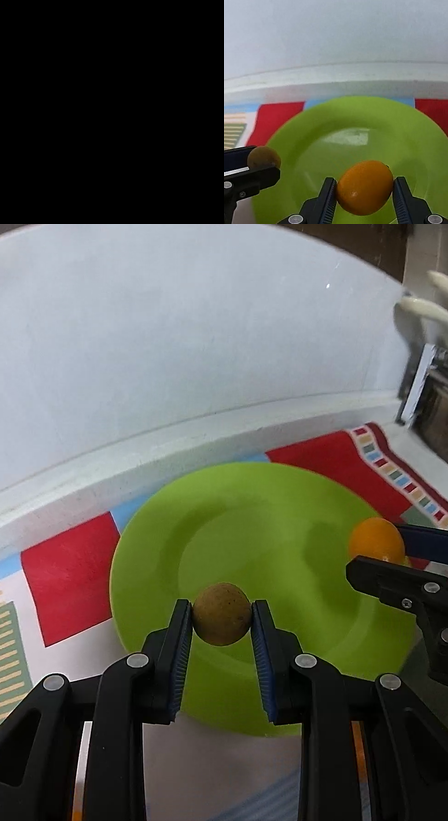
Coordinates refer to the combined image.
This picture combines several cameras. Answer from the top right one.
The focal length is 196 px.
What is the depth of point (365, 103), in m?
0.26
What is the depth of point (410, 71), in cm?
24.9
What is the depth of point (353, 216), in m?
0.17
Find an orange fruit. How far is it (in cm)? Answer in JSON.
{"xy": [365, 187], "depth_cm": 10.3}
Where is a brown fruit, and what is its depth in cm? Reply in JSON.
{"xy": [263, 156], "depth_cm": 14.4}
